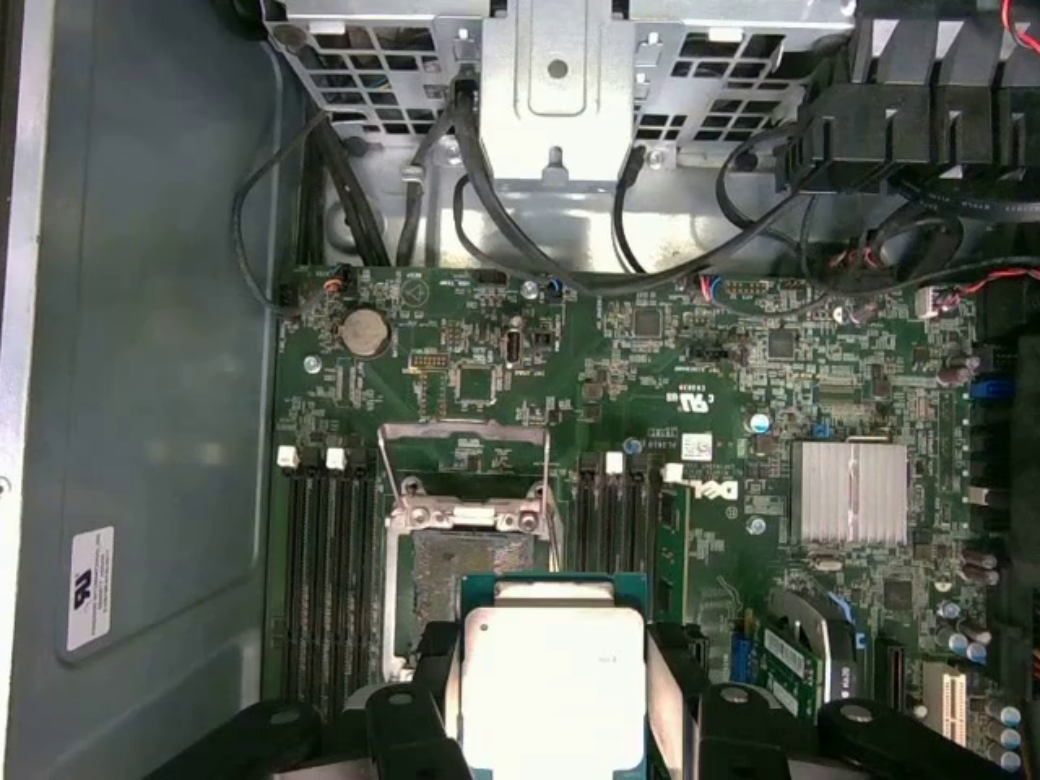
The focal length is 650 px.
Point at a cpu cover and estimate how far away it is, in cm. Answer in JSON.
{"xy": [472, 515], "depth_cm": 27.2}
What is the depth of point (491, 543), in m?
0.27
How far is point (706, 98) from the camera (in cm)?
25.1
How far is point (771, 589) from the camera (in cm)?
27.3
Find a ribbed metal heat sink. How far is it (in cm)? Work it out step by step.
Location: (849, 493)
Opposite edges: (793, 494), (907, 494)
Span in the image = 907 - 793 = 114 px
Physical span: about 4.7 cm
Depth = focal length * physical span / span in the image = 650 * 4.7 / 114 = 26.8 cm
